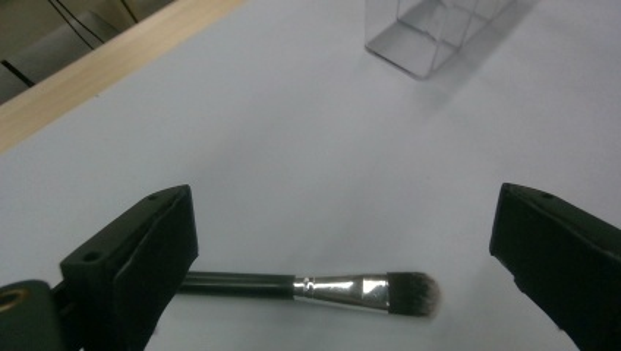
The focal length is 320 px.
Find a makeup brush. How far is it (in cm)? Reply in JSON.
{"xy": [402, 294], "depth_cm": 15.6}
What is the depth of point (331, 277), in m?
0.17
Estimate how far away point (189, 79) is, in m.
0.25
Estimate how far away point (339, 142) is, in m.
0.21
